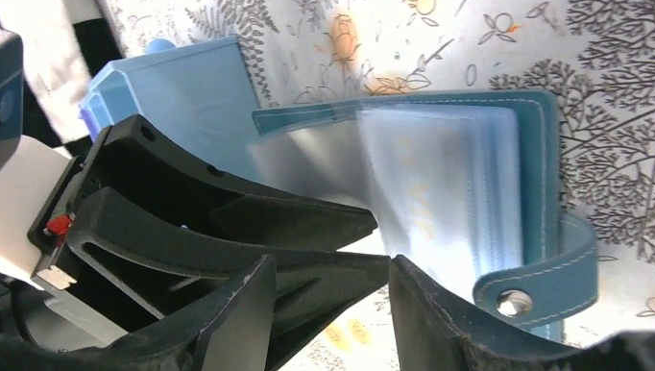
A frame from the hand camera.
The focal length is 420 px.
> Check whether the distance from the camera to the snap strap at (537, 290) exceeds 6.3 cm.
Yes
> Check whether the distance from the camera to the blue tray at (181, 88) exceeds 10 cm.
Yes
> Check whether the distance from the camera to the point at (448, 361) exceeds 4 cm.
Yes
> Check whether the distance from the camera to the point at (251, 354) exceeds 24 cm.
No
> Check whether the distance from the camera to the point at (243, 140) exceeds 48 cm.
No
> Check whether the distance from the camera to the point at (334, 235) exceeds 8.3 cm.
Yes
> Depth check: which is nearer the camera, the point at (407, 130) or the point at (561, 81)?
point at (561, 81)
